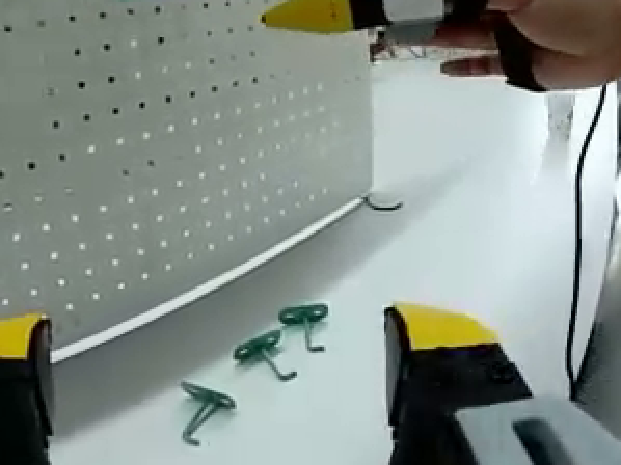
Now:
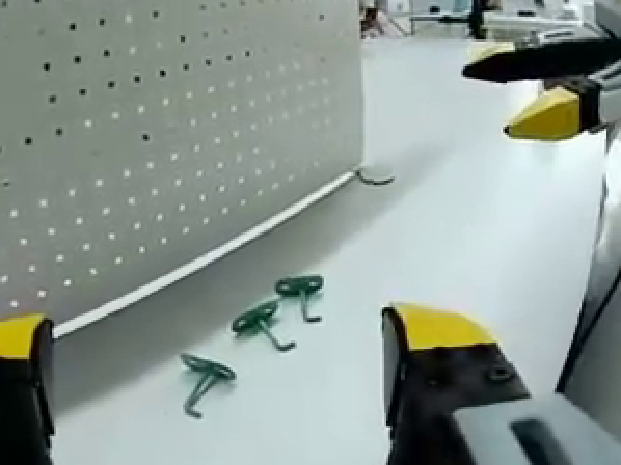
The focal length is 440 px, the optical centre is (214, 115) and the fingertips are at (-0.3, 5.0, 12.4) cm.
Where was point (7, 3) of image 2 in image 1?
[11, 27]
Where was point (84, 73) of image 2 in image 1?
[88, 99]
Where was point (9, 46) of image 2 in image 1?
[13, 70]
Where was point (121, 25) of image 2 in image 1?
[126, 51]
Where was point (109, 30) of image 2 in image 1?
[113, 55]
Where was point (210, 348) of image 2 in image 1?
[211, 377]
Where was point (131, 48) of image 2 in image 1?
[137, 74]
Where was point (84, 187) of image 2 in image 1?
[87, 213]
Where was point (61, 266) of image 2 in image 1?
[63, 290]
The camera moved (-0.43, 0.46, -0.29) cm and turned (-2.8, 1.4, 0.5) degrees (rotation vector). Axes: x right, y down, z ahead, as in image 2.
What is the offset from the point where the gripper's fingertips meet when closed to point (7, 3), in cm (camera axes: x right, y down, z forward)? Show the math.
Match in image 1: (11, 27)
Lens distortion: too large to triangulate
Depth ≈ 28.6 cm
Right of the camera ≈ -15.0 cm
Down from the camera ≈ -8.1 cm
From the fingertips = (right, down, depth) − fingertips = (-15.0, -8.1, 28.6) − (-0.3, 5.0, 12.4) = (-14.7, -13.1, 16.2) cm
Between the fingers? no
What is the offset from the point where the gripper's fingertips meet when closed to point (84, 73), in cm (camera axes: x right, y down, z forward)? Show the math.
Match in image 1: (88, 99)
Lens distortion: small
With the camera's turn undone = (88, 99) rotated by (2.8, -1.4, -0.5) degrees = (76, 78)
Shift in x = 76 − 84 = -8 px, too small to triangulate
Depth ≈ 33.3 cm
Right of the camera ≈ -10.2 cm
Down from the camera ≈ -3.3 cm
From the fingertips = (right, down, depth) − fingertips = (-10.2, -3.3, 33.3) − (-0.3, 5.0, 12.4) = (-9.9, -8.3, 20.9) cm
Between the fingers? no
